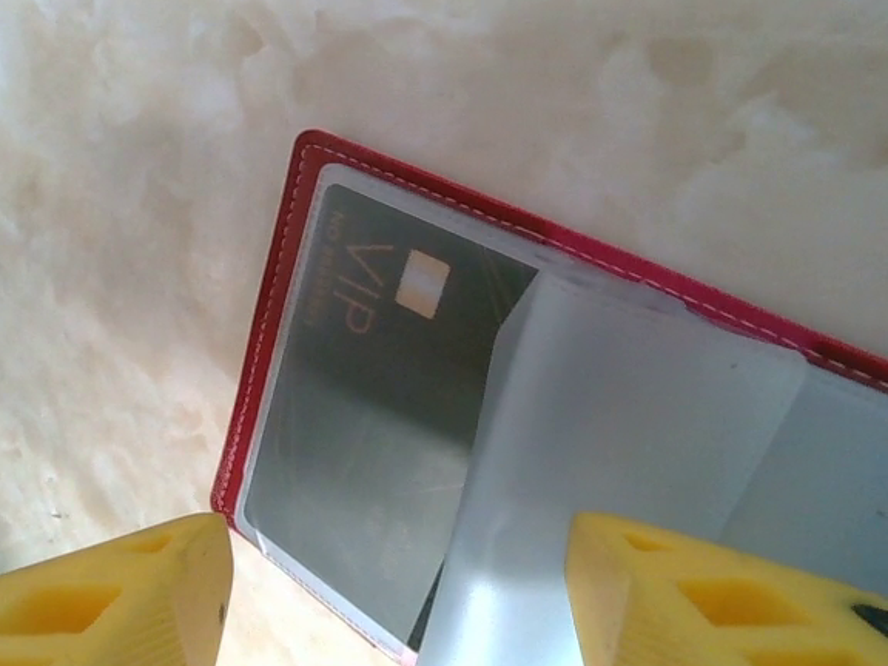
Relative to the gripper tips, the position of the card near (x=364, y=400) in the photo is higher.
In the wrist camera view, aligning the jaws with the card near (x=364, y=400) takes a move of 7 millimeters to the left and 2 millimeters up.
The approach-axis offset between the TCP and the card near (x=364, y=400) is 37 millimeters.
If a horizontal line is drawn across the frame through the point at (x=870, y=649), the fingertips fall above it.
